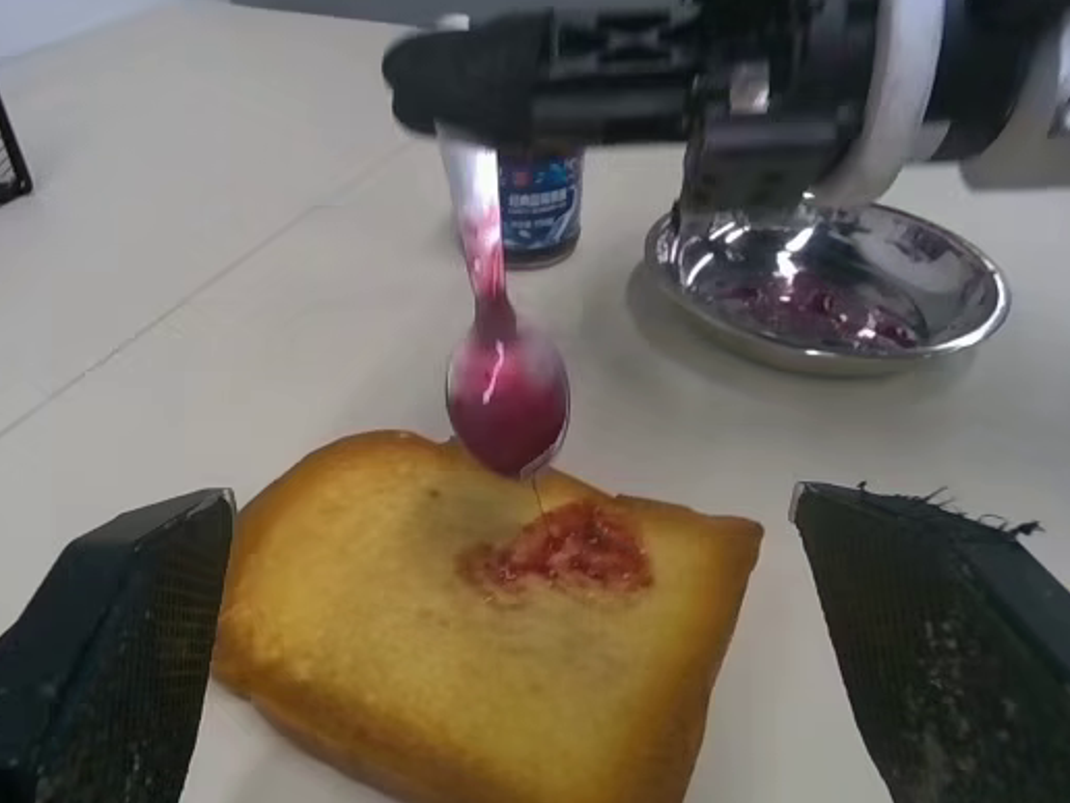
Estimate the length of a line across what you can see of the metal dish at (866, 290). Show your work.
Physical size ≈ 12.6 cm
Endpoints: (664, 290), (1008, 290)
Size in pixels = 1008 - 664 = 344 px
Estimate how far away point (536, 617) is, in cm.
20.2
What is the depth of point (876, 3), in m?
0.164
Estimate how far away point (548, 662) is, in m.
0.193
